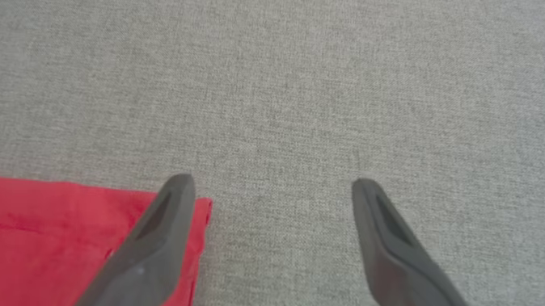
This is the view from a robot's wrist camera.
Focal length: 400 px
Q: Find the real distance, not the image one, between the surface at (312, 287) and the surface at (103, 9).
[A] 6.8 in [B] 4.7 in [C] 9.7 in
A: A
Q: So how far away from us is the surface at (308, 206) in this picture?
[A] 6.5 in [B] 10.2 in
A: A
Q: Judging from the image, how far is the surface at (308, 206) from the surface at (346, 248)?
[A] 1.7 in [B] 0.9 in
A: B
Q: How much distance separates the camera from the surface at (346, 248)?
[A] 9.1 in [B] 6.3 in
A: B
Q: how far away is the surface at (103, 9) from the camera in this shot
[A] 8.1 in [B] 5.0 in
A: A
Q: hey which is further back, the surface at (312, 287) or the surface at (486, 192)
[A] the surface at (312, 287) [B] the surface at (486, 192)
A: B
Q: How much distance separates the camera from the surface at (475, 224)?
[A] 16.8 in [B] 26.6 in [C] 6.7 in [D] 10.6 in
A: C
